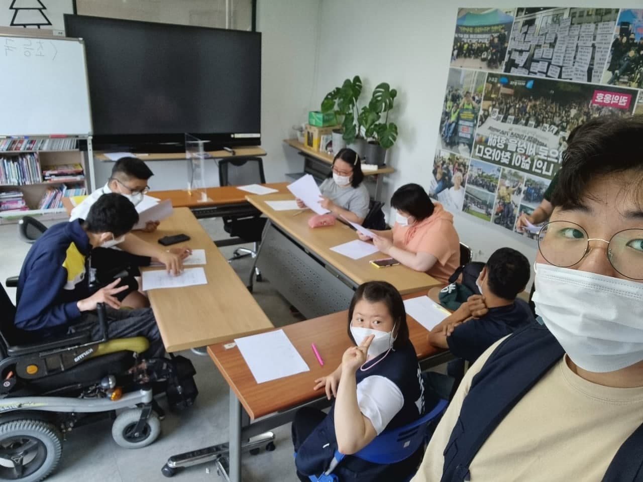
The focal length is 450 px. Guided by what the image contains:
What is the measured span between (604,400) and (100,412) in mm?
2084

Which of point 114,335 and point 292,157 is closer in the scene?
point 114,335

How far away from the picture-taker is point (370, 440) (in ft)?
3.97

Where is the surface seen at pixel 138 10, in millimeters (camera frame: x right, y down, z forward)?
(-1890, -2384, 4641)

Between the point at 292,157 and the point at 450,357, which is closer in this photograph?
the point at 450,357

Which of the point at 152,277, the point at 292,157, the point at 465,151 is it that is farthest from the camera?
the point at 292,157

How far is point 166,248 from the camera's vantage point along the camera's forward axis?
2.52m

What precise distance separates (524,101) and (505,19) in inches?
26.5

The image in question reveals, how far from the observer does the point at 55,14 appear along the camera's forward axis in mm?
4289

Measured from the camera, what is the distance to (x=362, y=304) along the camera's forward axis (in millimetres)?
1485

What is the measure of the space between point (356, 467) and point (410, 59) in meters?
4.06

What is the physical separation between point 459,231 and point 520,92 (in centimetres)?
132

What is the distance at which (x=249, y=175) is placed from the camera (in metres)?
4.09

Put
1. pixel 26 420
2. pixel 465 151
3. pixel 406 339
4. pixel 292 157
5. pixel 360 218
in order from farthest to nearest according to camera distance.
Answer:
1. pixel 292 157
2. pixel 465 151
3. pixel 360 218
4. pixel 26 420
5. pixel 406 339

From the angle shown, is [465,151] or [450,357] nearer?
[450,357]

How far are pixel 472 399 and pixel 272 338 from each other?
1084 mm

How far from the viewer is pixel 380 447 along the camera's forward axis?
131cm

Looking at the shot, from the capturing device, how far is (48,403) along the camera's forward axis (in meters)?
1.82

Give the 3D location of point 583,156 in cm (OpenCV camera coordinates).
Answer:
(38, -12, 65)

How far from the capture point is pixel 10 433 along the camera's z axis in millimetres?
1751

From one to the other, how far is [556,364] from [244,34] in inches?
192

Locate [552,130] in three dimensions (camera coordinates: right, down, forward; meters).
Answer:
(1.69, -0.81, 3.29)

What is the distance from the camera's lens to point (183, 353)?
289 centimetres
